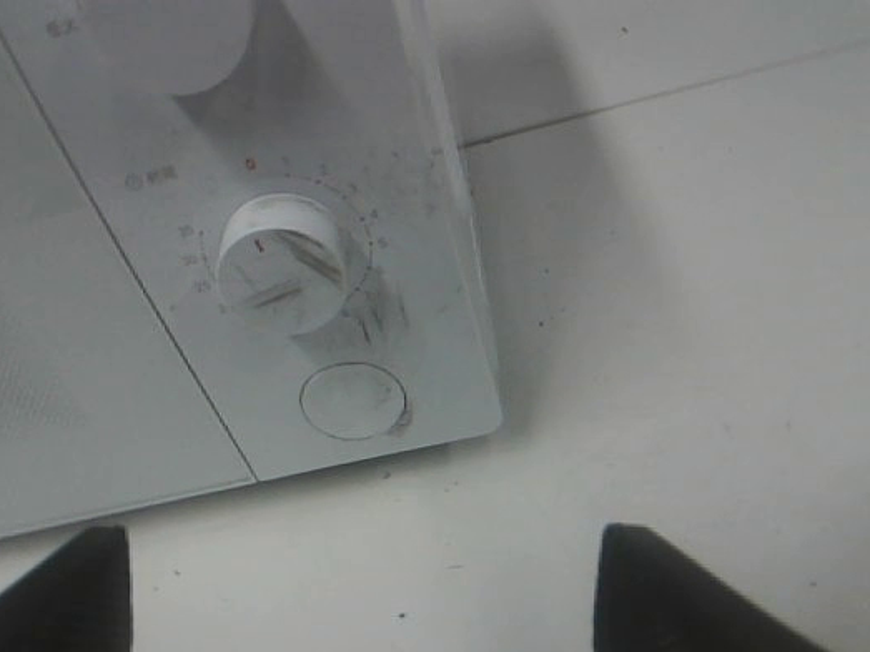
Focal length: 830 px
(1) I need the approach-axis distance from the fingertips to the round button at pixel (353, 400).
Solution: 15.4 centimetres
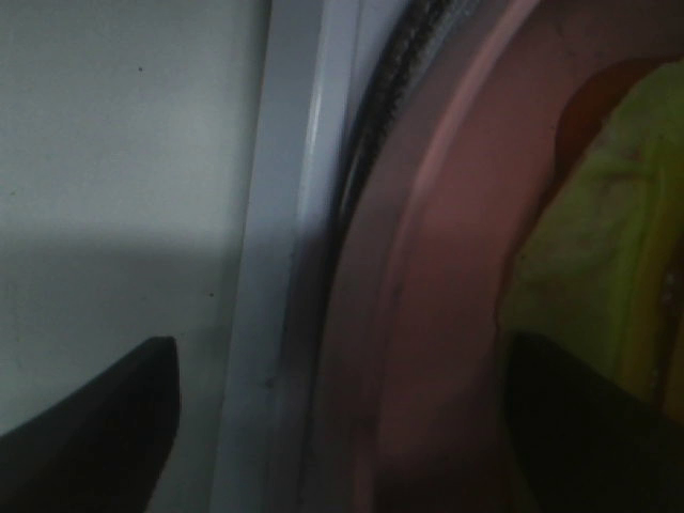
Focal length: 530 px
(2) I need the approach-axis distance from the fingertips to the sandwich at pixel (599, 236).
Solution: 0.8 centimetres
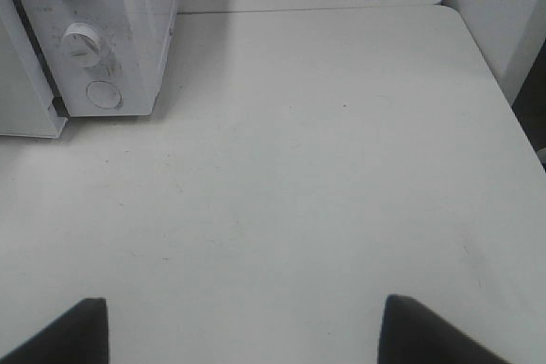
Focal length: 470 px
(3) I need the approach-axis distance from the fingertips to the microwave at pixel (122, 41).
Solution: 37.8 centimetres
